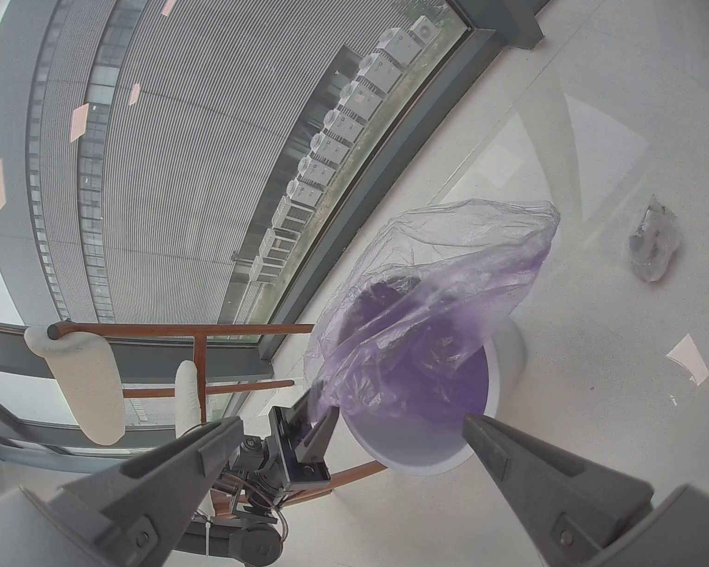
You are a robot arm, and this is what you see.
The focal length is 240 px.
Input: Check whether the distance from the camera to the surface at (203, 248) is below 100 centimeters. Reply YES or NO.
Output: YES
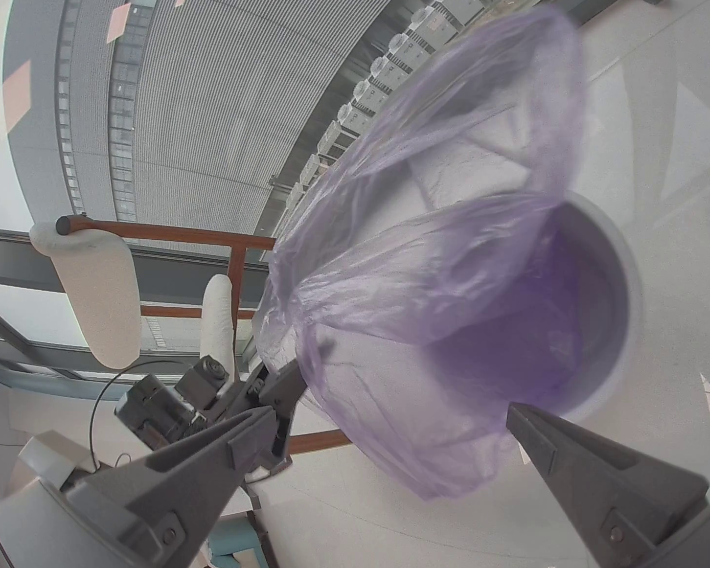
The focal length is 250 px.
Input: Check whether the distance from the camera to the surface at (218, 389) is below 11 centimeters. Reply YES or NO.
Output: NO
